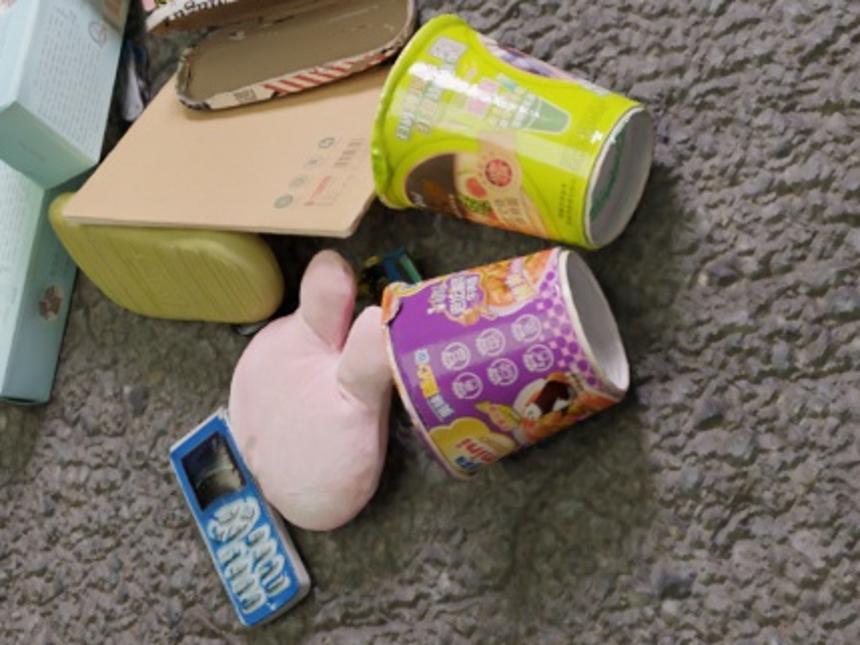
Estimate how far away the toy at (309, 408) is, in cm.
103.2
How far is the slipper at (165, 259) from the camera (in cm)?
112.4
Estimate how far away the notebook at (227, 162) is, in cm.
108.5
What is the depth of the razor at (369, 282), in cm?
108.1
